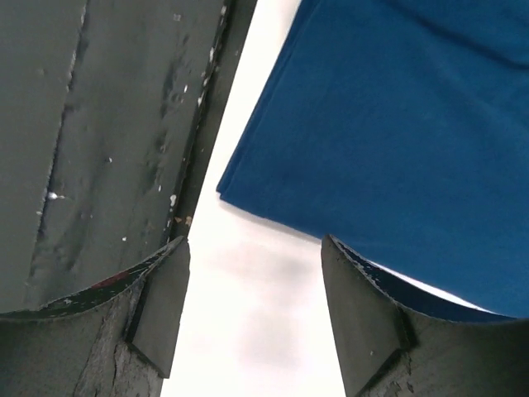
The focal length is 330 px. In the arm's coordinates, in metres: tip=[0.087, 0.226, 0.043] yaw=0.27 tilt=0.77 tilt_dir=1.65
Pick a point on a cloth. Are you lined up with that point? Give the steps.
Cloth: pixel (384, 142)
Spot straight below the gripper: (246, 230)
Offset right in the picture ~ 0.077 m
Offset up in the picture ~ 0.049 m
Picture right, in the arm's axes = (cos(yaw), sin(yaw)) = (cos(0.27), sin(0.27)) = (0.964, 0.267)
Picture up, in the arm's axes = (-sin(yaw), cos(yaw)) = (-0.267, 0.964)
Move = offset right * picture right + offset up * picture up = 0.077 * (0.964, 0.267) + 0.049 * (-0.267, 0.964) = (0.061, 0.068) m
New position = tip + move = (0.087, 0.226) + (0.061, 0.068) = (0.148, 0.294) m
Length of the move = sqrt(0.061**2 + 0.068**2) = 0.091 m
Lined up (within 0.02 m)? 0.091 >= 0.02, so no
